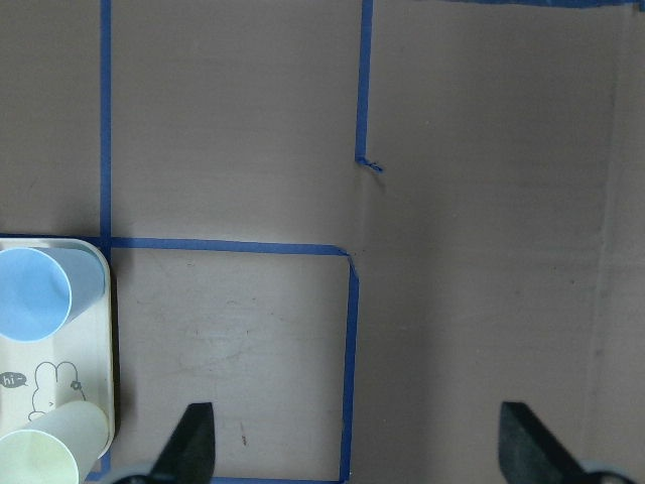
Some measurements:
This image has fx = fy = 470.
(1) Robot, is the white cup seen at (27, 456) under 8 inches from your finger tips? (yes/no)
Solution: no
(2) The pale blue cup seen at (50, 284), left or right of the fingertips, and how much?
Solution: Just about 11.0 inches to the left.
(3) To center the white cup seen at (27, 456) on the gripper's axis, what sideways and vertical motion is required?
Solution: Go 11.4 inches to the left and 6.6 inches down.
